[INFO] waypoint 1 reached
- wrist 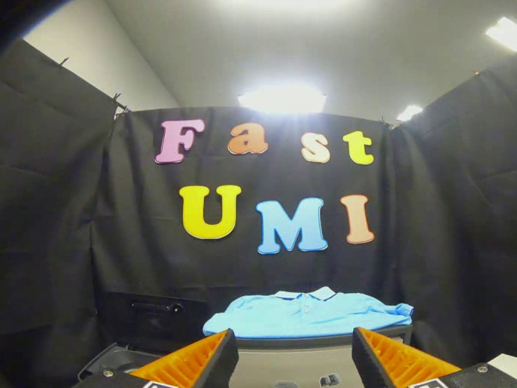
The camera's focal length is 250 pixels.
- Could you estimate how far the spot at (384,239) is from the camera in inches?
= 47.7
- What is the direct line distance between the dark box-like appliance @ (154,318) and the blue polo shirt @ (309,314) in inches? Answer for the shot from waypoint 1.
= 19.1
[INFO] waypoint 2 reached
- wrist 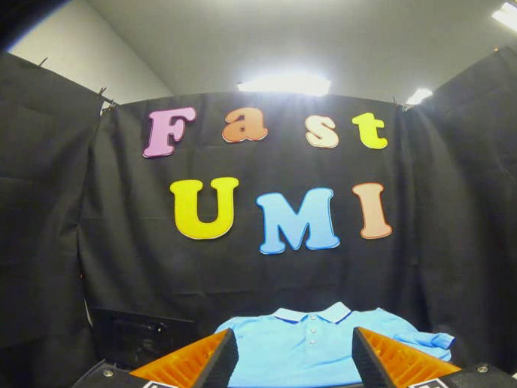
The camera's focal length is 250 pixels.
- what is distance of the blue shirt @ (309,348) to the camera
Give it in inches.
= 13.1
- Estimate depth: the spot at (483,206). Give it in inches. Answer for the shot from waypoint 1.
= 26.9
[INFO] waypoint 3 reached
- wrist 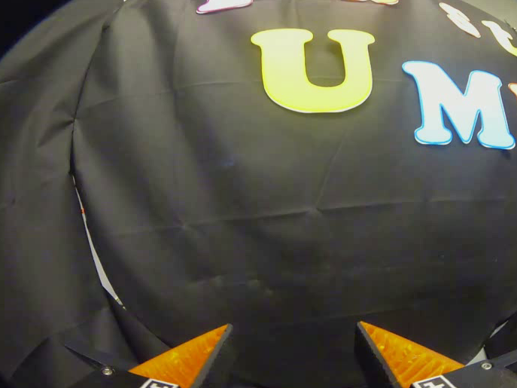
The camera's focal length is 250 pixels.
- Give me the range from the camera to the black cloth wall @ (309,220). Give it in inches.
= 24.0
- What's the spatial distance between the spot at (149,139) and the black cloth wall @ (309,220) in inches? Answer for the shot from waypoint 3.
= 18.3
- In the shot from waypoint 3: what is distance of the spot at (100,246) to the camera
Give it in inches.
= 21.3
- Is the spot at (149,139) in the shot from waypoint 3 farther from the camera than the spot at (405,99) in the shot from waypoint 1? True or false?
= False.
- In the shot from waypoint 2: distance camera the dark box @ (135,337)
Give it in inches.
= 19.5
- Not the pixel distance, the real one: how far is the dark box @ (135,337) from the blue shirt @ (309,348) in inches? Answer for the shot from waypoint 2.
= 18.7
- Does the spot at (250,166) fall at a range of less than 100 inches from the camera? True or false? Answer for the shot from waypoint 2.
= True.
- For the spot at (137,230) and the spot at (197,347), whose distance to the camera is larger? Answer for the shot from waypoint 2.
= spot at (137,230)
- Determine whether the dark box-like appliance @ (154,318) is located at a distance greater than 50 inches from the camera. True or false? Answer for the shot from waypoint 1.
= False.
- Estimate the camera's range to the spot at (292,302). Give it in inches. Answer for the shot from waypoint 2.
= 39.4
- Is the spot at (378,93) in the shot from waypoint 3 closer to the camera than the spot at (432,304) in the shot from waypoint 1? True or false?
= True.
